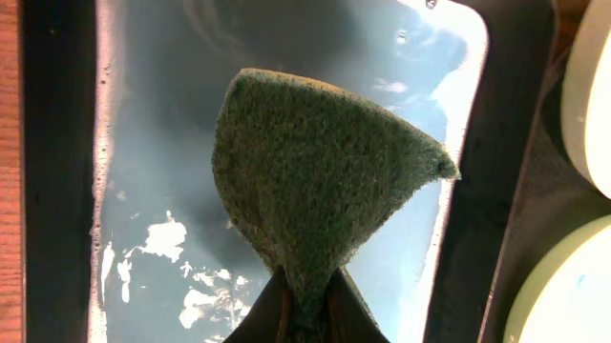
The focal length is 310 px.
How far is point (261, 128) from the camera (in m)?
0.08
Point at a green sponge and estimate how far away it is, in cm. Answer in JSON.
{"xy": [323, 162], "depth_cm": 7.9}
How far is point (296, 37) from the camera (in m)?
0.14
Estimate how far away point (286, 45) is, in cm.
13.8
